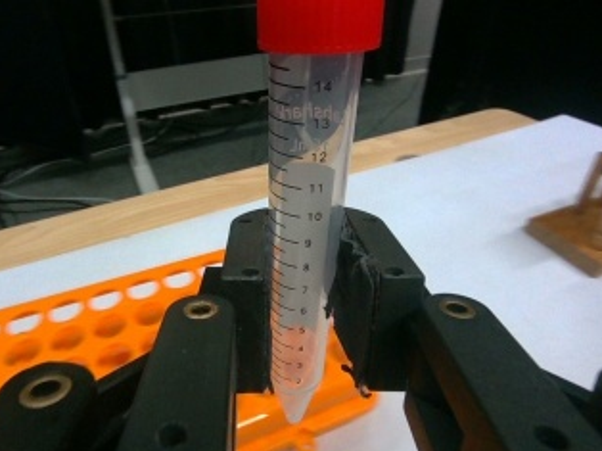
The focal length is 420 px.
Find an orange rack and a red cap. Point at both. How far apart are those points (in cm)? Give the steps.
Orange rack: pixel (91, 327), depth ≈ 23.3 cm
Red cap: pixel (305, 25), depth ≈ 5.8 cm
Difference in the image plane ≈ 13.2 cm
Depth difference = 23.3 - 5.8 = 17.5 cm
Distance = √(difference in the image plane² + depth difference²) = √(13.2² + 17.5²) = 21.9 cm
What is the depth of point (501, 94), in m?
1.224
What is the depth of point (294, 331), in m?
0.095
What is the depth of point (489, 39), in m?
1.210
